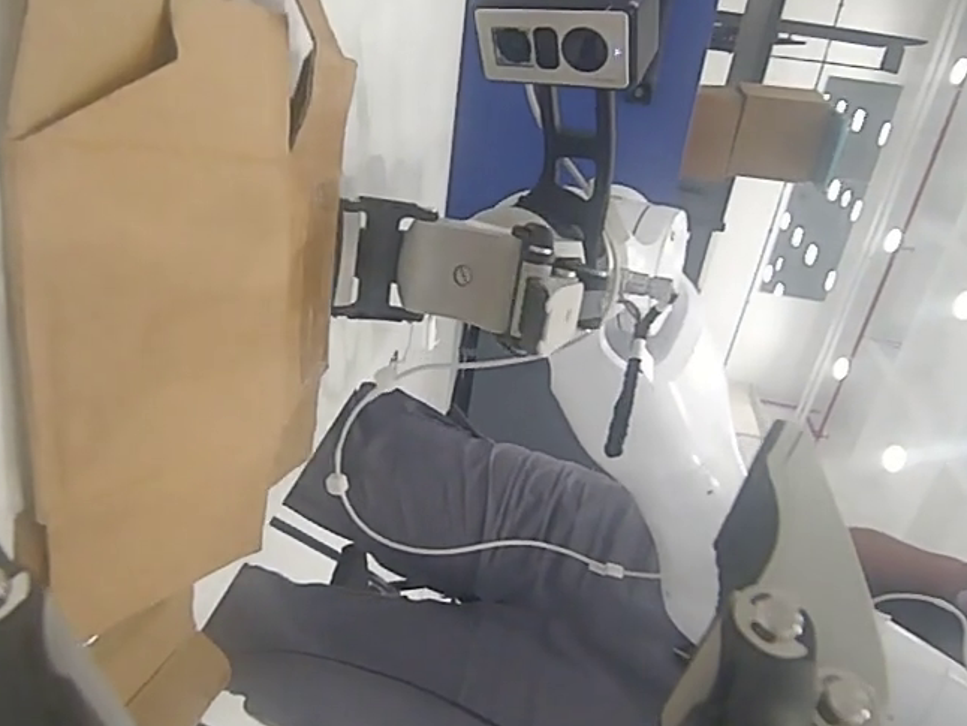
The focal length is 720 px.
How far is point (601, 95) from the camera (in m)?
0.30
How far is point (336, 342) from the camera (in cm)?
36.1
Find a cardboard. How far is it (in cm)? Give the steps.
Location: (749, 129)
Edge pixels: (758, 176), (760, 84)
Size in the image = √((760 − 758)² + (176 − 84)²) = 92 px
Actual size ≈ 8.9 cm
Depth = focal length × actual size ÷ size in the image = 720 × 8.9 ÷ 92 = 69.7 cm
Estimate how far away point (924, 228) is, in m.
6.14
